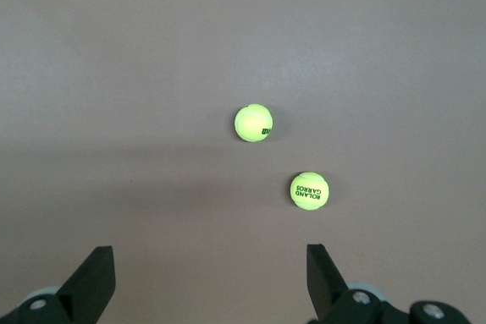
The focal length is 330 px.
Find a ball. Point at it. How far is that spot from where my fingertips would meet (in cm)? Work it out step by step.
Where the fingertips would meet: pixel (210, 250), depth ≈ 16.4 cm
Ball: pixel (253, 121), depth ≈ 56.6 cm
Forward = object depth - fingertip depth = 56.6 - 16.4 = 40.2 cm
Right of the fingertips ≈ 4.7 cm
Down from the fingertips ≈ -7.7 cm
Total distance = √(forward² + right² + down²) = √(40.2² + 4.7² + (-7.7)²) = 41.2 cm
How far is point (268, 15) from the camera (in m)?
0.60
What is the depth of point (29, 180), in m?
0.66
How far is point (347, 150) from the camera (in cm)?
62.2
